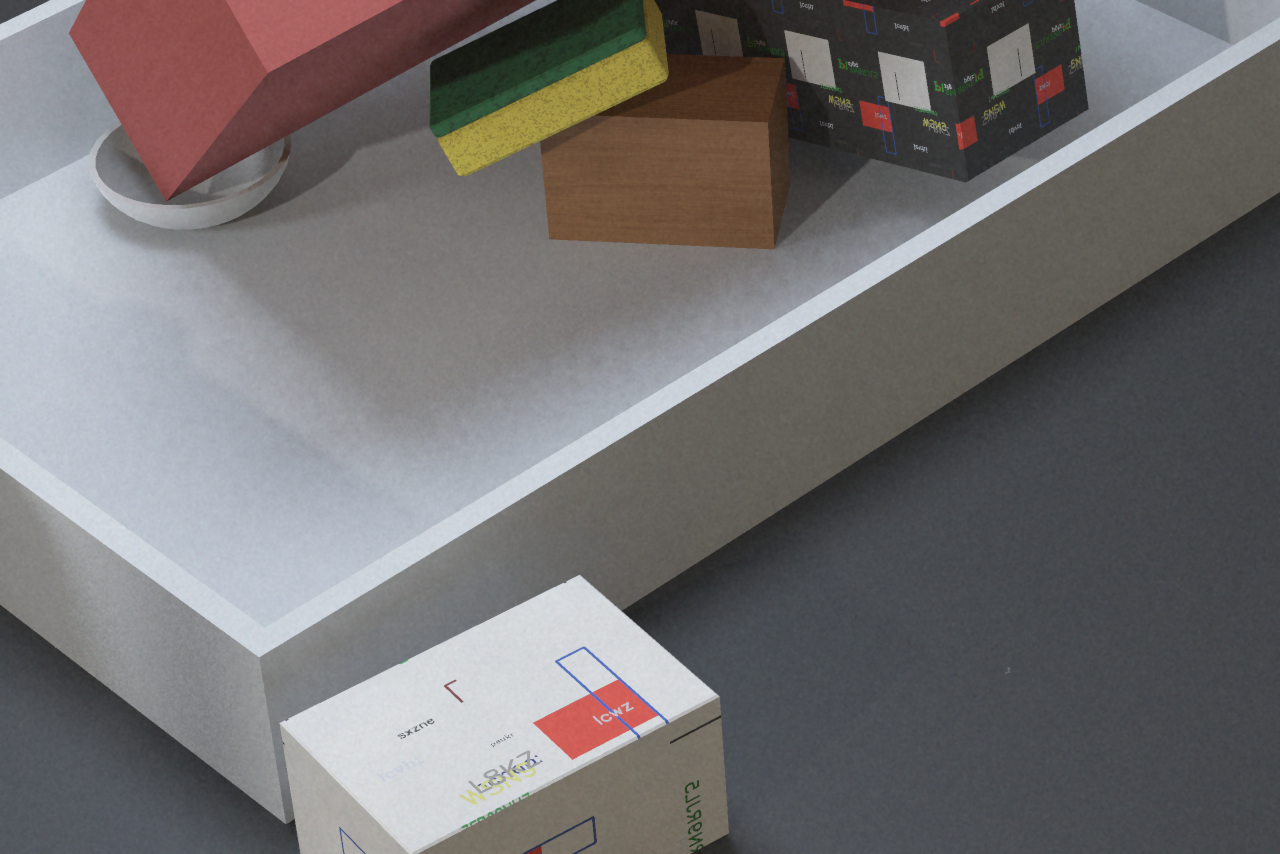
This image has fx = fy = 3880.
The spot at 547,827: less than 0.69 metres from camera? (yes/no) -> No
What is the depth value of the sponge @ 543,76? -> Around 1.51 metres
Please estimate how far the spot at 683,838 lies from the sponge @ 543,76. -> Around 0.36 metres
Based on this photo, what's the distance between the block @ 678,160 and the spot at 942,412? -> Around 0.16 metres
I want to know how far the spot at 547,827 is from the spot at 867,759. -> Around 0.14 metres
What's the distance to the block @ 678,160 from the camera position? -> Around 1.55 metres
